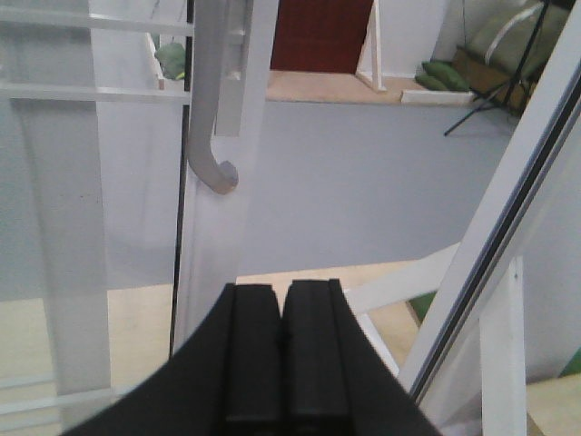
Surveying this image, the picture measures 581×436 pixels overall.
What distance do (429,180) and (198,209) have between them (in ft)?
6.155

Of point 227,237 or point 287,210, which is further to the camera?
point 287,210

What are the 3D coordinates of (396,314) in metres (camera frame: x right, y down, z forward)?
(0.352, 0.359, 1.398)

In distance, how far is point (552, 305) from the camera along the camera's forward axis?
2.922ft

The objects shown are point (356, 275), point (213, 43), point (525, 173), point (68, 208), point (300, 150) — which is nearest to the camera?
point (213, 43)

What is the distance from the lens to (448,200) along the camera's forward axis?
2068 mm

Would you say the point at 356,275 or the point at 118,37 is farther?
the point at 356,275

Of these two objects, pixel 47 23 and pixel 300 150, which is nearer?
pixel 47 23

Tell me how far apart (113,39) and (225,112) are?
0.390 ft

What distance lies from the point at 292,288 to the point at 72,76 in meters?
0.392

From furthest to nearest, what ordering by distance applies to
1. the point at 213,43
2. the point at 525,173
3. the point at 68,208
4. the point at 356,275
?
1. the point at 356,275
2. the point at 525,173
3. the point at 68,208
4. the point at 213,43

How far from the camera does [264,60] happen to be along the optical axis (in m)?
0.431

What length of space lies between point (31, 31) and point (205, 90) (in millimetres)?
160

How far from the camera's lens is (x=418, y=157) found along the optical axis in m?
2.384

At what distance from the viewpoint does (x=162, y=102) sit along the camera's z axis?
1.473 feet

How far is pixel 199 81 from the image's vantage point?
0.378 m

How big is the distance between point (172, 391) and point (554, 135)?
2.310 ft

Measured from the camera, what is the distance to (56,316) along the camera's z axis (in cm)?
57.7

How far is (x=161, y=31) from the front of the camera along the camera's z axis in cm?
40.9

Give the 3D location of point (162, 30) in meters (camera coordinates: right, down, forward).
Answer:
(-0.108, -0.152, 0.410)

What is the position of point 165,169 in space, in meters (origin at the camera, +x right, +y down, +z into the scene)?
(-0.128, -0.032, 0.497)

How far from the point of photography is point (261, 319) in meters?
0.100

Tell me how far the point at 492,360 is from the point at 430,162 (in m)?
1.672
